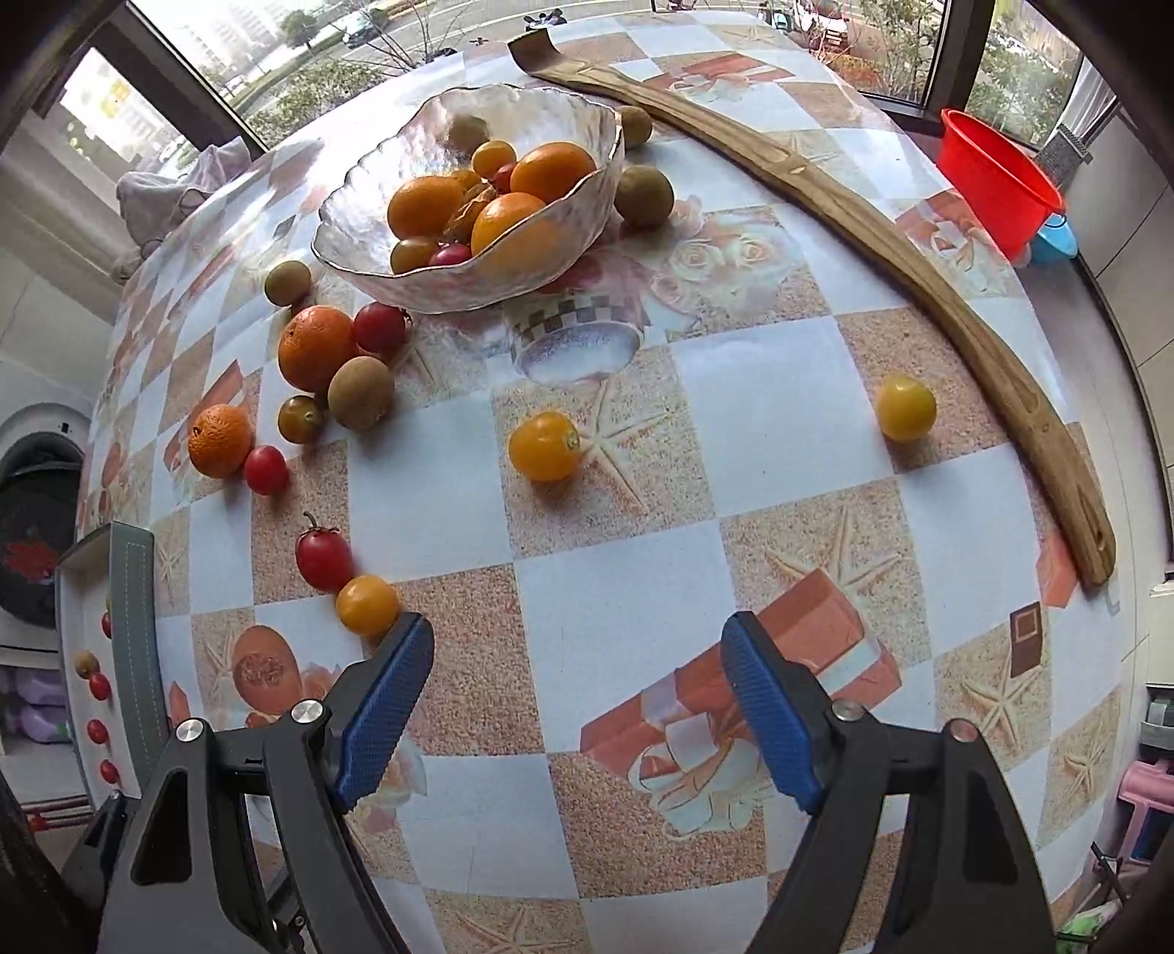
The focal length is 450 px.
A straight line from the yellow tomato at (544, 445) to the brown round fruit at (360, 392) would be 7 cm long.
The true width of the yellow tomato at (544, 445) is 2 cm.
